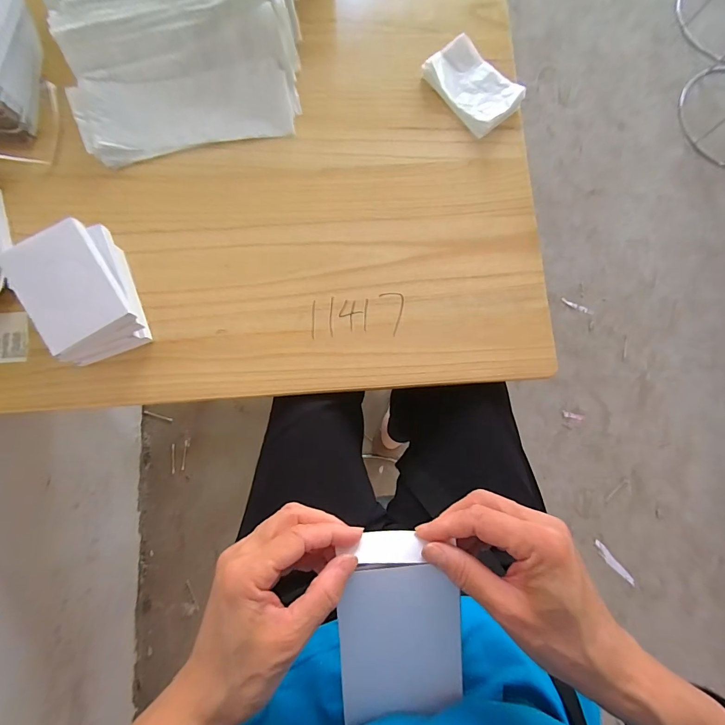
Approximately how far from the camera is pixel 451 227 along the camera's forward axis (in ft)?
1.614

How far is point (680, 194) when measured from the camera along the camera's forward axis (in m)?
1.033

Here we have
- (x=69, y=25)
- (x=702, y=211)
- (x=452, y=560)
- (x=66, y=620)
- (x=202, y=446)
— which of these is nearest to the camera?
(x=452, y=560)

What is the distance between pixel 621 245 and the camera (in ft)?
3.309

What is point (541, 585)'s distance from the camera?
21.4 centimetres

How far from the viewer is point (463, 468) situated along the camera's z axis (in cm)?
46.8

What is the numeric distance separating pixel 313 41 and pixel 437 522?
2.030ft

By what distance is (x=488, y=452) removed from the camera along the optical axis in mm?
464

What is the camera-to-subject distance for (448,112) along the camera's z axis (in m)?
0.514

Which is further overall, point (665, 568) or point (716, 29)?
point (716, 29)

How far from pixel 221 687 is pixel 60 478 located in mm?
588

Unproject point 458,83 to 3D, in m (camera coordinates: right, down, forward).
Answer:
(0.132, -0.385, 0.515)

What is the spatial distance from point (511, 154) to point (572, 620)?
0.534m

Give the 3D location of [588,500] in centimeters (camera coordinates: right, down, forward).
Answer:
(55.0, 33.5, 90.6)

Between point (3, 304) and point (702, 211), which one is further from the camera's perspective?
point (702, 211)

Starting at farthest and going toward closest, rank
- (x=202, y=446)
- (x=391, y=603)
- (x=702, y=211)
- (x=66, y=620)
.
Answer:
1. (x=702, y=211)
2. (x=202, y=446)
3. (x=66, y=620)
4. (x=391, y=603)

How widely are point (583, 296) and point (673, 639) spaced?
835mm

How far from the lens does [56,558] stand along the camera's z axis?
0.604 metres

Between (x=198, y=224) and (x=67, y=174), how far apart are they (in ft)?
0.533

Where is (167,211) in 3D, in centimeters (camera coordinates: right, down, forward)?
(-24.9, -19.2, 47.4)

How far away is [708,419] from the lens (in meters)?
0.941

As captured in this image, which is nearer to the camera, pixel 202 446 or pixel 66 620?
pixel 66 620

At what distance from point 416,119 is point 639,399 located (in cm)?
87.6
